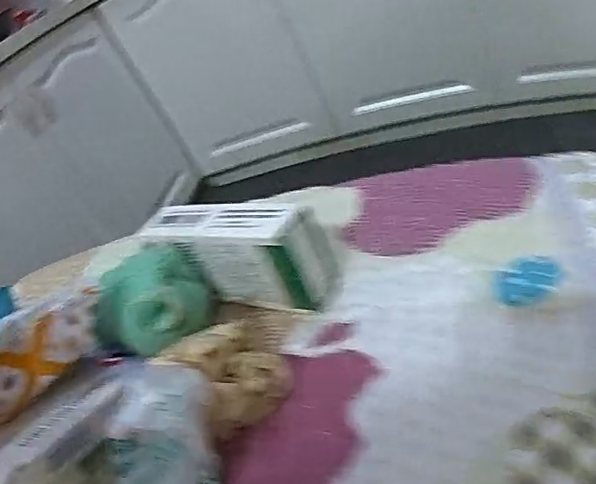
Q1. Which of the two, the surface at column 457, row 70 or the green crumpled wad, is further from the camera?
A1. the surface at column 457, row 70

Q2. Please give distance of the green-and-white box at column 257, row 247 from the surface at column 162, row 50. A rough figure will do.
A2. 1342 mm

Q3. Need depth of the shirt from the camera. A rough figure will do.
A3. not in frame

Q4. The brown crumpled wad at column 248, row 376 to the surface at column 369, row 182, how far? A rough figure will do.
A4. 167 mm

